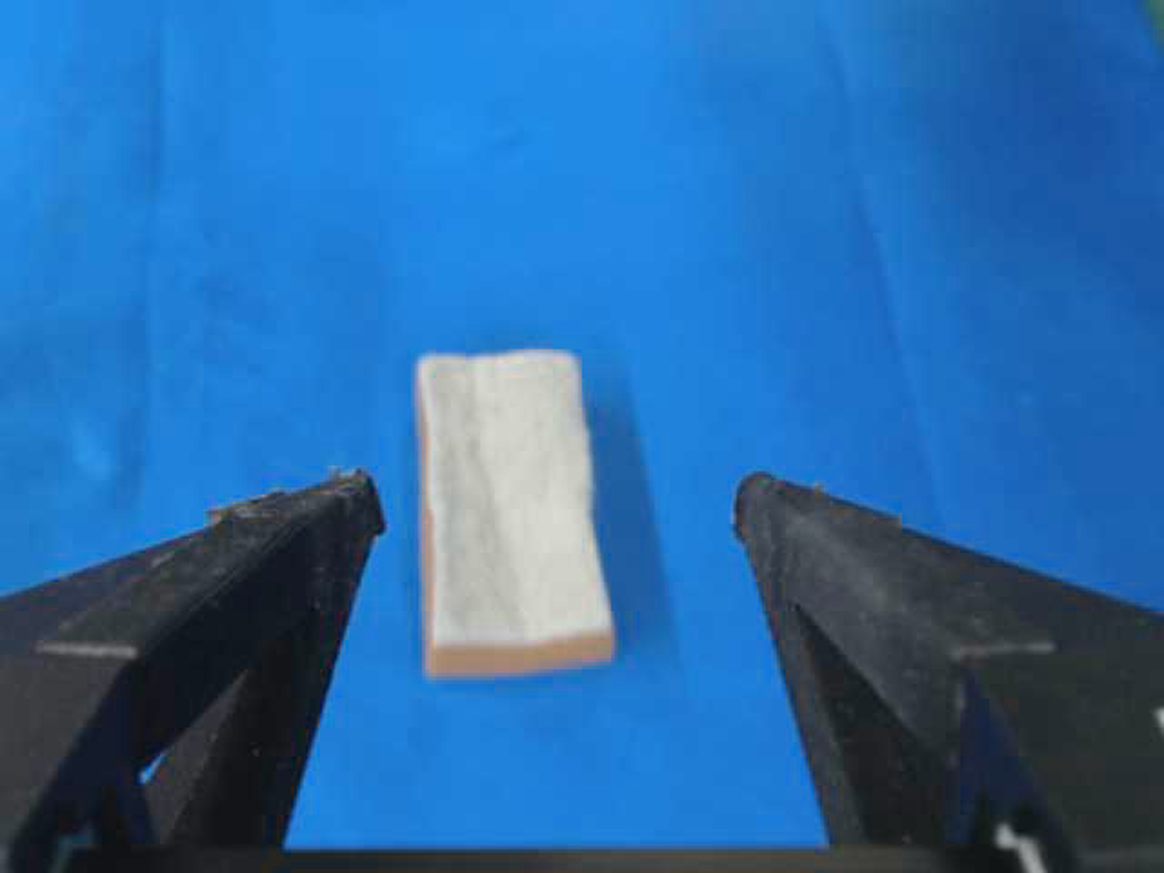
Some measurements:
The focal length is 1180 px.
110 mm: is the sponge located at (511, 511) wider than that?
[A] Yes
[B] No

B

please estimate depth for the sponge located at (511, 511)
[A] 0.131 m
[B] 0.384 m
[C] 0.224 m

B

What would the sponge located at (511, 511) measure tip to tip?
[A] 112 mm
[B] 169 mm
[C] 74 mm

A

